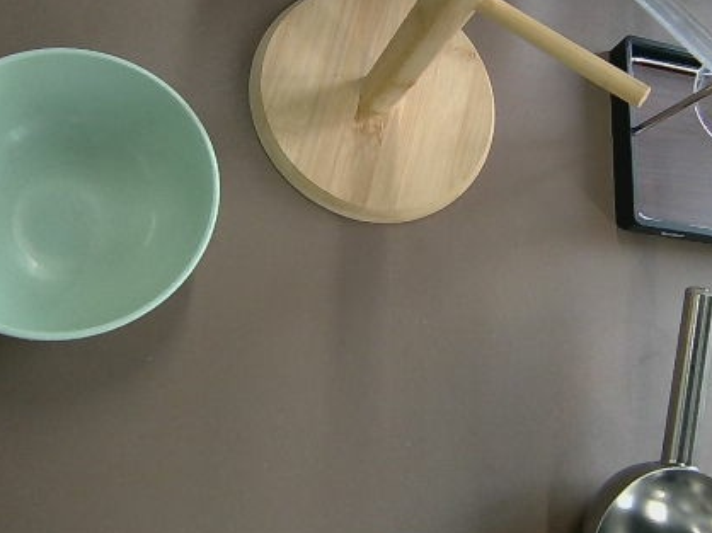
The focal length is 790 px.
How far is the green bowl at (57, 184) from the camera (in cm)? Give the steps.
Real size ≈ 13.1 cm
Edges: (56, 50), (56, 338)
Size in the image = 338 − 50 = 288 px
Depth = focal length × real size / size in the image = 790 × 13.1 / 288 = 35.9 cm
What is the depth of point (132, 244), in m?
0.385
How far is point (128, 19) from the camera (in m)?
0.442
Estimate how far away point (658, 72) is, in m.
0.531
